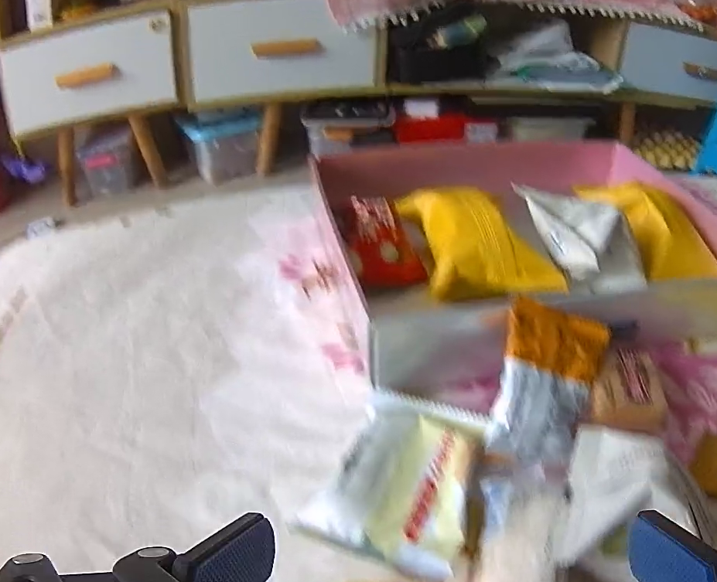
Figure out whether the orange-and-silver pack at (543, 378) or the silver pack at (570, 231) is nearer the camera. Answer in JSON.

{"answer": "orange-and-silver pack"}

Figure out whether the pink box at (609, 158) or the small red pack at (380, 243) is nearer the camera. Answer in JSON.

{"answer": "small red pack"}

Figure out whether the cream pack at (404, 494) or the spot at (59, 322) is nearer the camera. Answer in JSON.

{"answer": "cream pack at (404, 494)"}

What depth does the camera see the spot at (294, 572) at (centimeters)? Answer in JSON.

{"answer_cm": 20.2}

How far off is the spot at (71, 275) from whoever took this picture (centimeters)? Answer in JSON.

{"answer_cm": 37.2}

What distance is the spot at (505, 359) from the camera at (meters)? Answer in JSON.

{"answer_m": 0.269}

